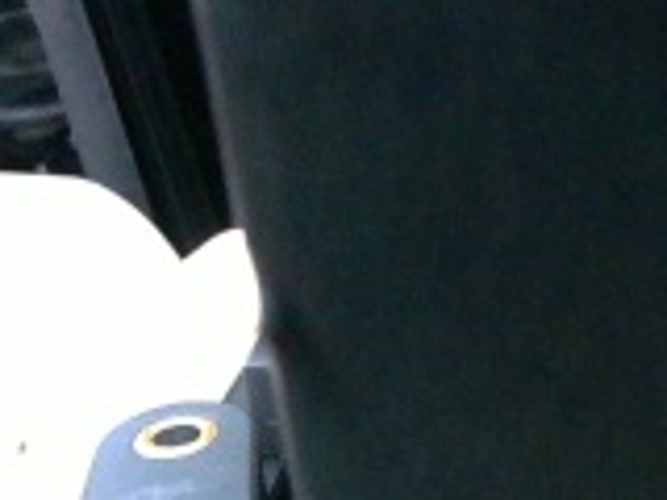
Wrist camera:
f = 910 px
So how far away from us is the surface at (198,156) in this picture? Round it.
Close to 1.5 meters.
So how far away from us is the surface at (6,93) in this picture? Round it.
Close to 1.9 meters.
So how far away from us is the surface at (56,231) in this picture? Round it.
Close to 0.4 meters.
So how far away from us is the surface at (156,256) in this picture? Round it.
Close to 0.3 meters.
So how far away from us is the surface at (139,152) in this picture? Round it.
Close to 1.5 meters.
So how far away from us is the surface at (189,114) in this picture? Round it.
Close to 1.5 meters.
What's the distance between the surface at (6,93) and the surface at (156,256)? Round it.
My estimate is 1.7 meters.
Can you estimate how far the surface at (189,114) is from the surface at (139,152)? Round it.
0.1 meters or so.
